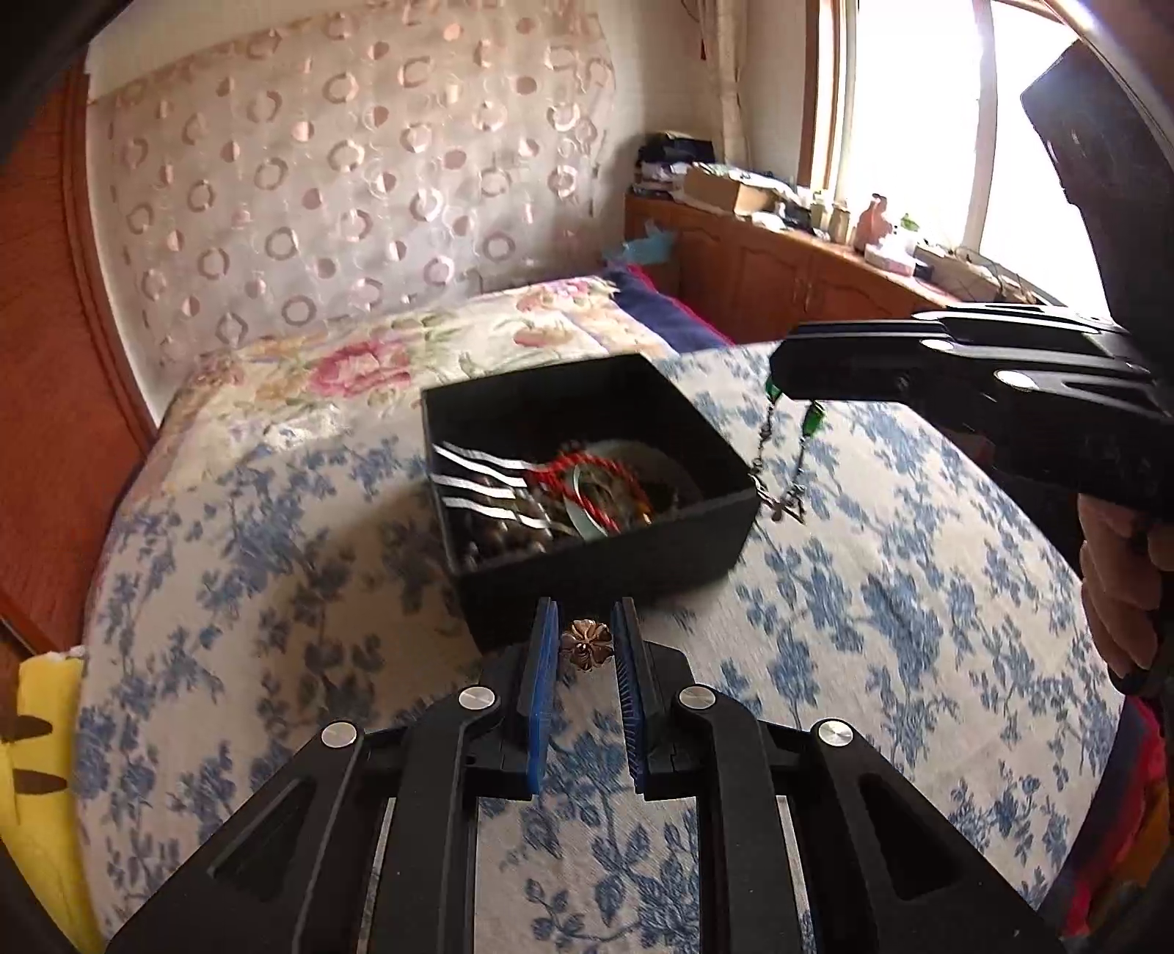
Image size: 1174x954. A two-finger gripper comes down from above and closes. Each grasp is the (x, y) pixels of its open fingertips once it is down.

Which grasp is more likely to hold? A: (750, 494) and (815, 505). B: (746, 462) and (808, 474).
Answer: A

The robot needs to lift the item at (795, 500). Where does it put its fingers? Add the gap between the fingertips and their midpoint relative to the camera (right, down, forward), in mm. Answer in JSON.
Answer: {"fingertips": [[754, 488], [820, 520]], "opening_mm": 43, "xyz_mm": [114, 2, 240]}

